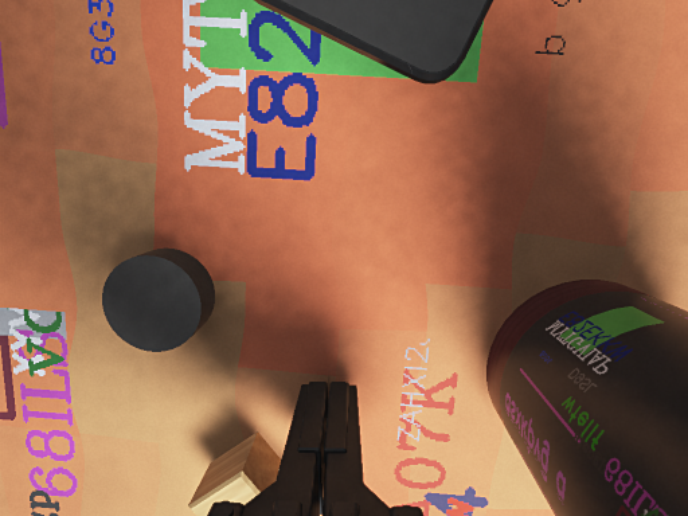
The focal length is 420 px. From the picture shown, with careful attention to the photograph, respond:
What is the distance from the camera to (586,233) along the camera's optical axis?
0.453 feet

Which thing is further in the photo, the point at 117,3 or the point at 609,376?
the point at 117,3

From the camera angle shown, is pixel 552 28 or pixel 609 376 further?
pixel 552 28

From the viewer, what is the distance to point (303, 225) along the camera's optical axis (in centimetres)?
14.1

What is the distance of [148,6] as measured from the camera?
0.426 feet

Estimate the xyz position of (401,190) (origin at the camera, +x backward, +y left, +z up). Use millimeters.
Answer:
(-138, -19, 22)

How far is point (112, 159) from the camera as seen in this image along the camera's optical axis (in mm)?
139

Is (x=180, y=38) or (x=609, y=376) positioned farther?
(x=180, y=38)

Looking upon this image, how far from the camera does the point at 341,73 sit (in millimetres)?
131

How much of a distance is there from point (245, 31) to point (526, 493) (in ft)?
0.616

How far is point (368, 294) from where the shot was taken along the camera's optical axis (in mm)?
145

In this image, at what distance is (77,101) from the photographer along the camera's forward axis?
0.447 ft

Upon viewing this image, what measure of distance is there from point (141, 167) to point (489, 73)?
11.5cm

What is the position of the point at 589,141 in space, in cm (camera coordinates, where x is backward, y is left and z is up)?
(-13.3, -7.7, 3.6)

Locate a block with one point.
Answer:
(237, 475)

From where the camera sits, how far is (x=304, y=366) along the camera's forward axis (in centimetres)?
15.1

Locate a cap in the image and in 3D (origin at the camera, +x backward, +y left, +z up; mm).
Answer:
(157, 298), at (-134, 59, -13)

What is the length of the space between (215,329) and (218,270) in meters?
0.022

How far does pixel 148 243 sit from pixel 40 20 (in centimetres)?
7.6
